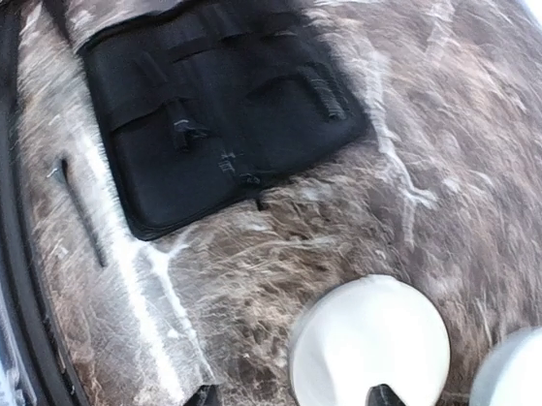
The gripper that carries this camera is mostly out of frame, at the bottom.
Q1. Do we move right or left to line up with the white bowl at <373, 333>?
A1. Right, I think.

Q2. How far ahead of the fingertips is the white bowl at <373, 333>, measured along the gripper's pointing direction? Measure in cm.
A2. 8.8 cm along the approach axis.

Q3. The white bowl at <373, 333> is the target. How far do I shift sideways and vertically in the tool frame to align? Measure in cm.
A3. Move the gripper 5.0 cm right and 5.4 cm down.

